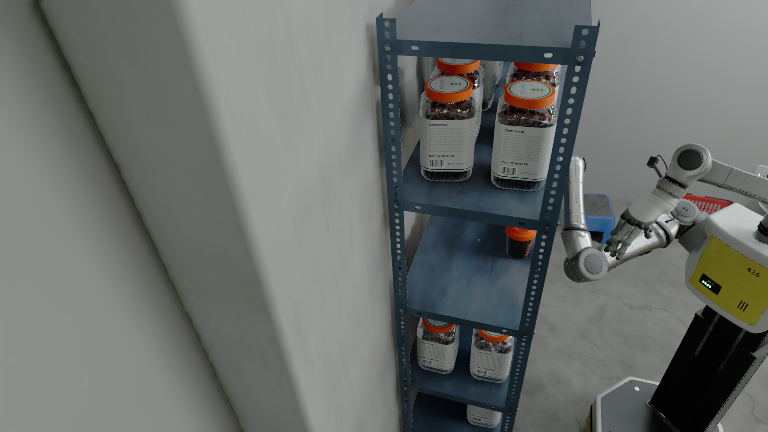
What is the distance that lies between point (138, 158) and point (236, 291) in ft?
0.80

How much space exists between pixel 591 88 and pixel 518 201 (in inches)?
103.37

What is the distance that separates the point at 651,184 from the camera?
3.67 metres

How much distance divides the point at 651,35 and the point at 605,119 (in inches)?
24.50

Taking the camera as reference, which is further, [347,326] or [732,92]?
[732,92]

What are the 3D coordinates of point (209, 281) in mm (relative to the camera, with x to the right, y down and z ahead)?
(-273, 102, 752)

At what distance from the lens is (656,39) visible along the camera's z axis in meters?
3.07

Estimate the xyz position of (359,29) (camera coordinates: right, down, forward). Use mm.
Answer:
(-46, -351, 906)

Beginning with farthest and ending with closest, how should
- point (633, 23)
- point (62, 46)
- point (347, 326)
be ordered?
point (633, 23), point (347, 326), point (62, 46)

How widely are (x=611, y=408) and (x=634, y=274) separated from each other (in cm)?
126.9

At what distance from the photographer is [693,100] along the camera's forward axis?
3221 mm

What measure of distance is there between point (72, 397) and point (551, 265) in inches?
122.68

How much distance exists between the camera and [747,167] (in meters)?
3.38

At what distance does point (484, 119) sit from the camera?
1502 mm

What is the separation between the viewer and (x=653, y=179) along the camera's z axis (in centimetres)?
364.5

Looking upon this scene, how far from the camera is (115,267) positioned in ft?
2.26

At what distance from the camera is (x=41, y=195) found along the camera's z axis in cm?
56.7

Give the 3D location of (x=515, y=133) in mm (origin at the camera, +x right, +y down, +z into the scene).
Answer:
(301, -189, 1099)

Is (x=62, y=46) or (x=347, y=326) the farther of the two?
(x=347, y=326)

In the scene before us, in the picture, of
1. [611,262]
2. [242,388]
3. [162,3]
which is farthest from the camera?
[611,262]

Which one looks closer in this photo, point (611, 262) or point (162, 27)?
point (162, 27)

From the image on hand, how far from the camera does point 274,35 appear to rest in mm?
629

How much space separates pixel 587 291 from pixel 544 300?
0.30 meters
